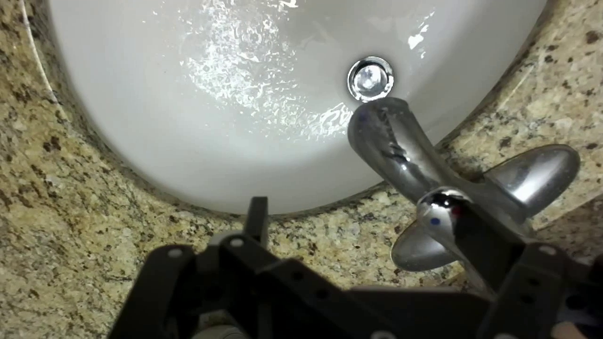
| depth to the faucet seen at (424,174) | 19.9 cm |
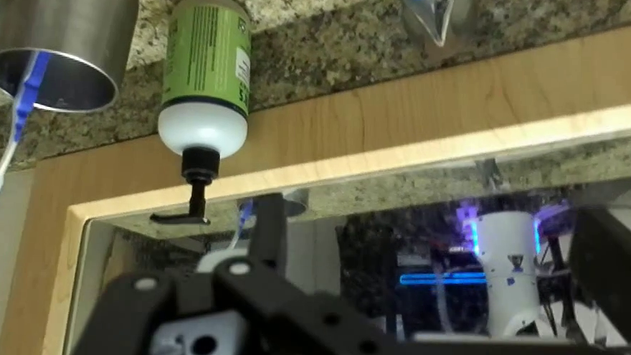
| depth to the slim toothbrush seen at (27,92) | 35.2 cm |
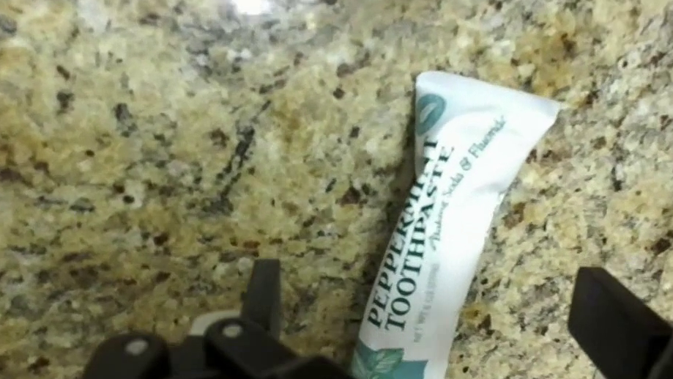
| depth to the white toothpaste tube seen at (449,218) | 19.6 cm |
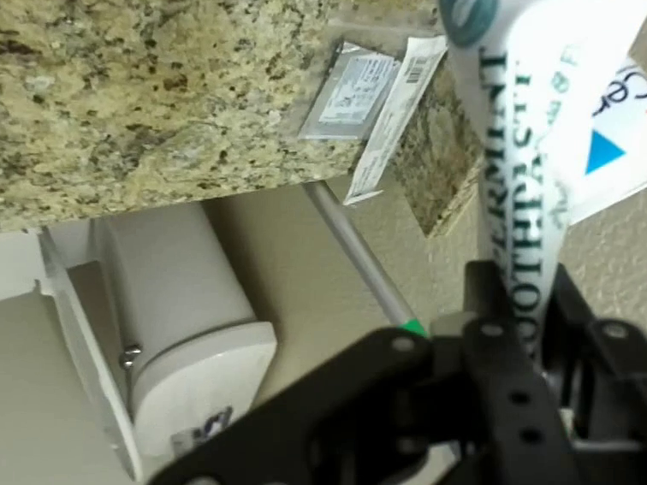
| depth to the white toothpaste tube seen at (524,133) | 12.8 cm |
